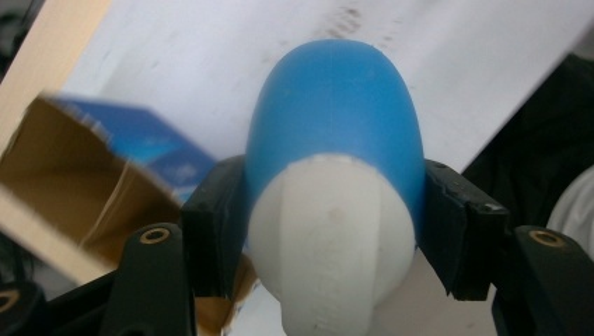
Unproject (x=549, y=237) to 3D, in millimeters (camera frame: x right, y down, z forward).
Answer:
(58, 16, 69)

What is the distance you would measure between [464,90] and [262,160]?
385mm

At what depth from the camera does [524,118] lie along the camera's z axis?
48.3 centimetres

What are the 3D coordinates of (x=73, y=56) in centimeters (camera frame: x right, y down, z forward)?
(-30.9, -15.4, 41.6)

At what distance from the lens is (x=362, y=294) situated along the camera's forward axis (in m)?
0.063

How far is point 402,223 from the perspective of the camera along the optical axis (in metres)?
0.073

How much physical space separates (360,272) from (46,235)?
581 mm

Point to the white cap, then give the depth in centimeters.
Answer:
(329,237), 6.1 centimeters

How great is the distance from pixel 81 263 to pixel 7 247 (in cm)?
28.3

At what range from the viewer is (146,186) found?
12.71 inches

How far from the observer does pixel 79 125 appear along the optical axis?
0.329 m

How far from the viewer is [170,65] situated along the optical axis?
1.324 ft

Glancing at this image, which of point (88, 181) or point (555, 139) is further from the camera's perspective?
point (555, 139)

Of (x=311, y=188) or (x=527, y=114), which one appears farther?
(x=527, y=114)

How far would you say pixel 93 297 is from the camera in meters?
0.065

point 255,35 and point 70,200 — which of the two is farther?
point 255,35

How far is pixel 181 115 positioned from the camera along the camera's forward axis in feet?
1.352
